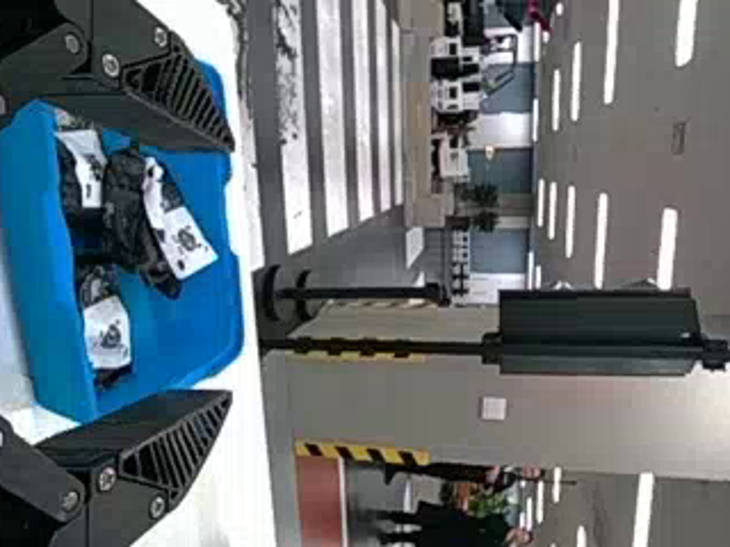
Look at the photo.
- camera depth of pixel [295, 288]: 275 cm
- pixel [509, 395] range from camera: 258 cm
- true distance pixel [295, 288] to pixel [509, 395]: 129 cm
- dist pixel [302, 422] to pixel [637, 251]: 388 cm
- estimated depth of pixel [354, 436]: 283 cm
